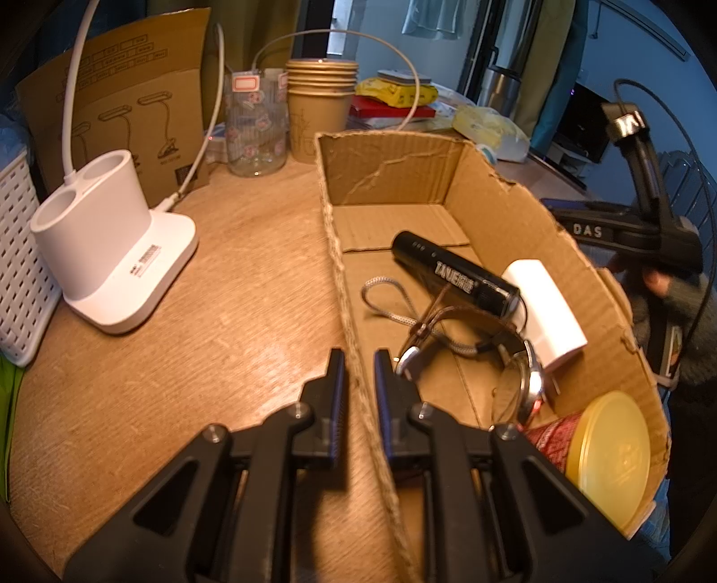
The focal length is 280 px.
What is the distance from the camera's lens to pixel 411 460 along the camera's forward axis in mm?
66

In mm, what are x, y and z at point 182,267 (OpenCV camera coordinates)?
(-115, -15, 156)

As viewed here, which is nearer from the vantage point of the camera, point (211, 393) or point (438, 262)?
point (211, 393)

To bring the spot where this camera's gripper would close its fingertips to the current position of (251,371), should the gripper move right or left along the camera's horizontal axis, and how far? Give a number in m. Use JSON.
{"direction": "left", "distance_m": 0.051}

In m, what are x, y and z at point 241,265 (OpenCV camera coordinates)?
(-0.074, -0.016, 0.167)

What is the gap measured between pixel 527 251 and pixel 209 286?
0.655ft

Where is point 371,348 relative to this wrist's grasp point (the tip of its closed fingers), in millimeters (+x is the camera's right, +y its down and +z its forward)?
(9, -4, 11)

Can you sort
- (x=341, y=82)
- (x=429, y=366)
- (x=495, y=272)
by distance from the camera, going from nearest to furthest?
(x=429, y=366), (x=495, y=272), (x=341, y=82)

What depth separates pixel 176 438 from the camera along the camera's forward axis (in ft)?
0.310

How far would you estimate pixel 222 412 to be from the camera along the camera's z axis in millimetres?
109

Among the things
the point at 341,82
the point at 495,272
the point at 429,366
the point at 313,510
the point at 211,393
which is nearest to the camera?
the point at 313,510

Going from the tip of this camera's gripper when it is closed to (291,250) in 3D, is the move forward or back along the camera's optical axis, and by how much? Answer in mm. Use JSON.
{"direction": "forward", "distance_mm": 51}

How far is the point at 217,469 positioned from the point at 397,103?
0.460 m

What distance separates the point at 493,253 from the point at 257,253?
165 millimetres

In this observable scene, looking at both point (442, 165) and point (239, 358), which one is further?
point (442, 165)

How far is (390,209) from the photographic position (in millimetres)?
219

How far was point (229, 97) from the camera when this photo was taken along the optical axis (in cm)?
17.5

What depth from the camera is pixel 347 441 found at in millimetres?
111

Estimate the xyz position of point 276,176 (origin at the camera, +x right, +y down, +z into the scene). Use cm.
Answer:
(-7.7, -11.0, 24.7)

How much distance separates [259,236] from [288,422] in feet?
0.481

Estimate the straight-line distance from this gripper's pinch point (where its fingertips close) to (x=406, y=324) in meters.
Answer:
0.040

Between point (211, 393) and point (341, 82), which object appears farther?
point (341, 82)

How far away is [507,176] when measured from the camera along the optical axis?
336 millimetres

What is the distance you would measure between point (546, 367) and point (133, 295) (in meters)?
0.228

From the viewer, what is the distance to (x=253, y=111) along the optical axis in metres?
0.187

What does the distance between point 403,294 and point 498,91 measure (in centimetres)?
59.0

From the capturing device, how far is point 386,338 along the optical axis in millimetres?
146
